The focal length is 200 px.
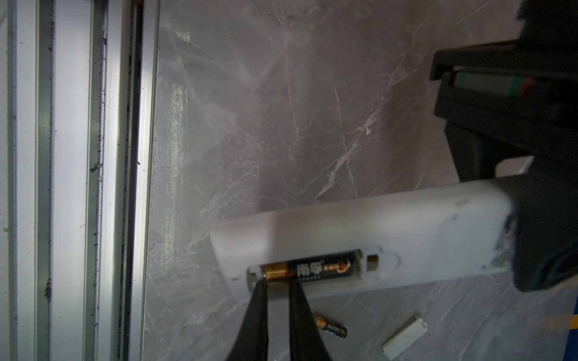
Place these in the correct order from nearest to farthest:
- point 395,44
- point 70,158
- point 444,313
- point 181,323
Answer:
point 70,158
point 181,323
point 395,44
point 444,313

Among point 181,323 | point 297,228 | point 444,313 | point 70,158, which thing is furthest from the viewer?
point 444,313

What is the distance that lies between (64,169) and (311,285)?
0.615 feet

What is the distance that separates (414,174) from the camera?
0.770 ft

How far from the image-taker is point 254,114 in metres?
0.178

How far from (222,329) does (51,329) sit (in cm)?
12.8

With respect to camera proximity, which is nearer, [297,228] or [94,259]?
[297,228]

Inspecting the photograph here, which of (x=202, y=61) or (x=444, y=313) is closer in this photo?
(x=202, y=61)

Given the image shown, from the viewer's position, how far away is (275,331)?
0.673 feet

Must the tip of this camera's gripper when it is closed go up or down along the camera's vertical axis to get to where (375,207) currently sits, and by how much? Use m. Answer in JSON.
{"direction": "up", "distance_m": 0.037}

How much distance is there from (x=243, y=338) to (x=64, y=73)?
198 mm

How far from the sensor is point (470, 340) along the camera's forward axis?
29.5 centimetres

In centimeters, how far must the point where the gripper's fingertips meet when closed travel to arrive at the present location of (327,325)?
15.9

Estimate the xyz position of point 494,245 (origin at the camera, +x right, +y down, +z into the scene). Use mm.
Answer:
(94, 29, 89)

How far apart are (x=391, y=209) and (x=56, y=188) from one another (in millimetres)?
219

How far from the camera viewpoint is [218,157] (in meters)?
0.173

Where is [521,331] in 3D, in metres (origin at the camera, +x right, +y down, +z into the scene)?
(0.389, 0.240, 0.330)

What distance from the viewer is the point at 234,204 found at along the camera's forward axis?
181 mm

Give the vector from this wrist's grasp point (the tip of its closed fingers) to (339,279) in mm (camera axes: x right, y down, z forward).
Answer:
(29, -3, 5)

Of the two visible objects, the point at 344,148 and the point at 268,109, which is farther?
the point at 344,148

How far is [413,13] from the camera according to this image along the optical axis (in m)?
0.213

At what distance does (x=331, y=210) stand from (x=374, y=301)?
8.34 inches

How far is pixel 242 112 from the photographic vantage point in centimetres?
17.5

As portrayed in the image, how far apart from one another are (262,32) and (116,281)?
9.01 inches

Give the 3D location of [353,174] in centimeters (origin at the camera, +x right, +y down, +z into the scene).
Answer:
(7.5, 0.0, 21.2)

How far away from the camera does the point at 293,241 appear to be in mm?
85

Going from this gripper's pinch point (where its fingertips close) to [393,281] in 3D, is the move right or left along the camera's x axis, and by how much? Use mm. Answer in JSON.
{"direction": "right", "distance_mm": 55}
